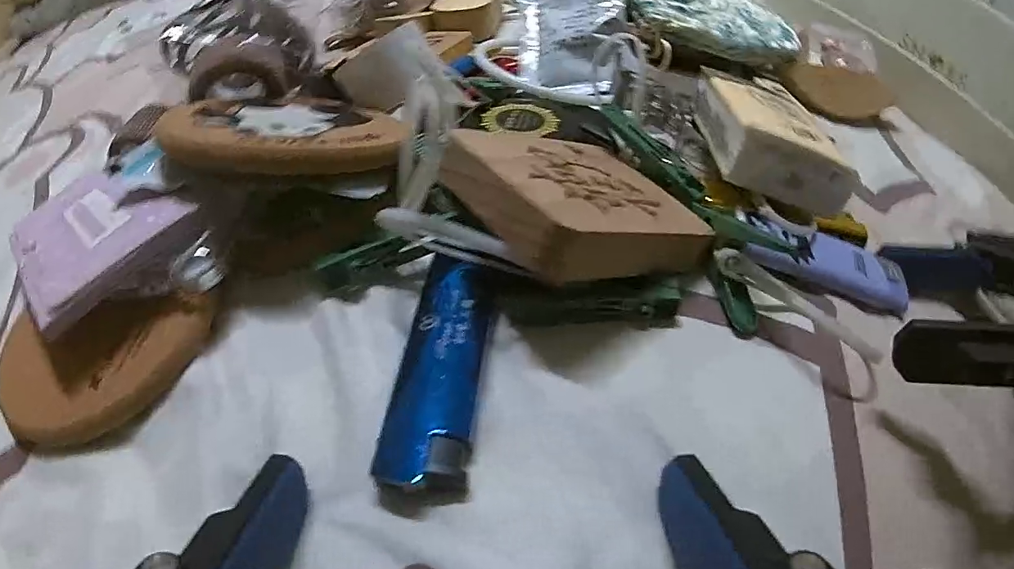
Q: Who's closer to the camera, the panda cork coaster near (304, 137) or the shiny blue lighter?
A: shiny blue lighter
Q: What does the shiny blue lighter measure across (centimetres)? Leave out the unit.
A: 2.0
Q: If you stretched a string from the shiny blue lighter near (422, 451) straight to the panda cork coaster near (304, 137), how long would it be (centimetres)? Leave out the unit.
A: 10.0
